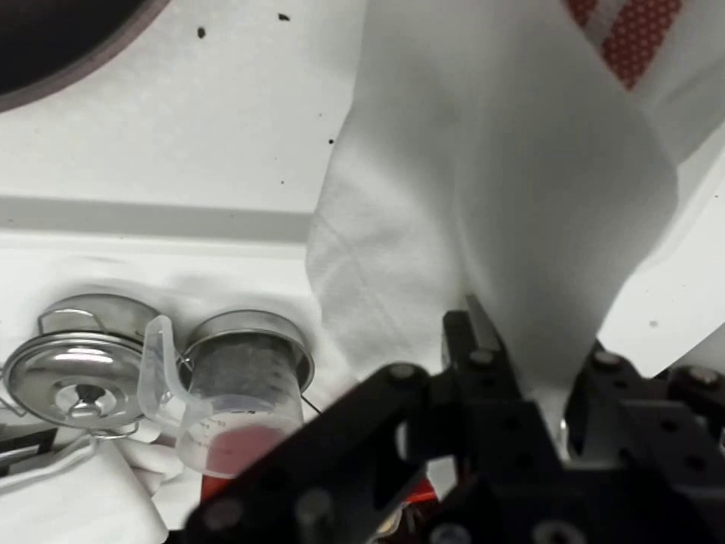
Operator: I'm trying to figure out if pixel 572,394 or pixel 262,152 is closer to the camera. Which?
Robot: pixel 572,394
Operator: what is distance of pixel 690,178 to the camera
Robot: 34.1 centimeters
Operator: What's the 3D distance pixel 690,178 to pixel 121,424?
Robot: 43.2 centimeters
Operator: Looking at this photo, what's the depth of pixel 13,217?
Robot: 31.4 centimeters
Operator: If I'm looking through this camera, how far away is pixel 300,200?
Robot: 33.9 centimeters
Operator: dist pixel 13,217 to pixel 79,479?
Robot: 24.5 centimeters
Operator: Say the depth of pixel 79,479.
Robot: 45.9 centimeters
